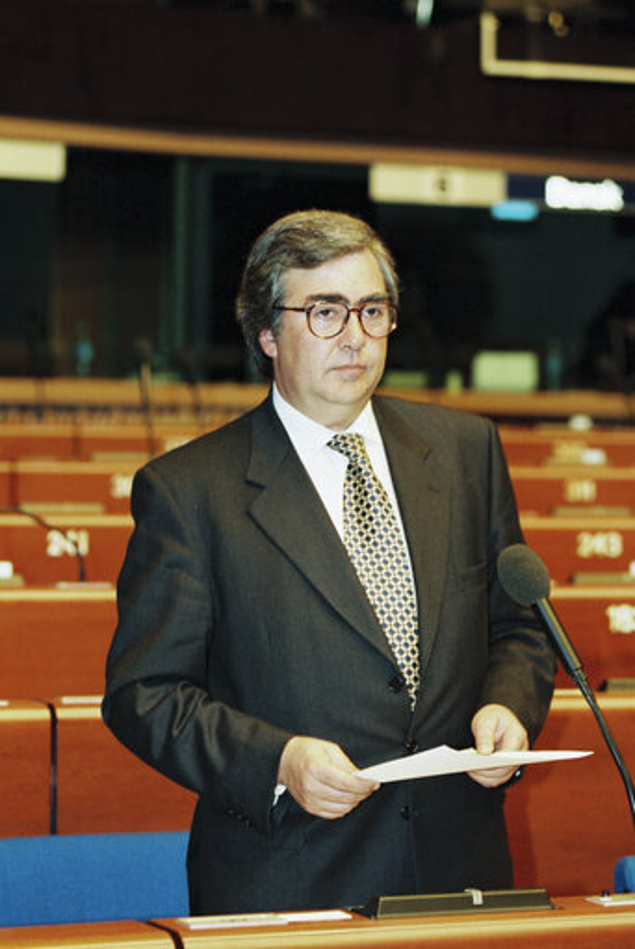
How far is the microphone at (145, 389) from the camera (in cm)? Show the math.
Edges: (143, 335), (148, 453)
Physical size across the view ≈ 36.4 cm
Apparent size = √((148 − 143)² + (453 − 335)²) = 118 px
Focal length ≈ 2150 px
Depth = focal length × physical size / apparent size = 2150 × 36.4 / 118 = 663.2 cm
